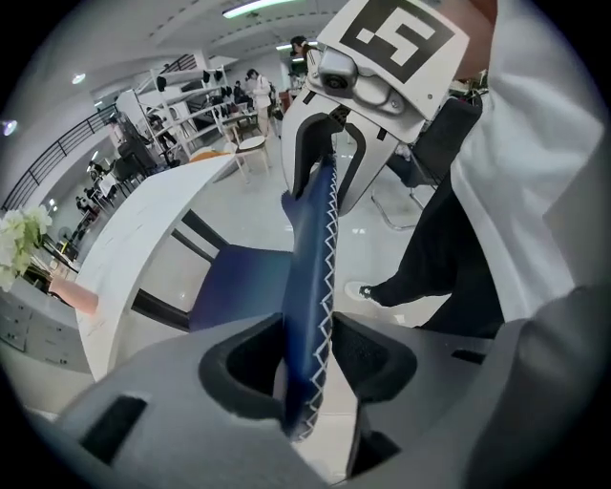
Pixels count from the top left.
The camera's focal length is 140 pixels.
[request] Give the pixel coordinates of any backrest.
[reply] column 311, row 277
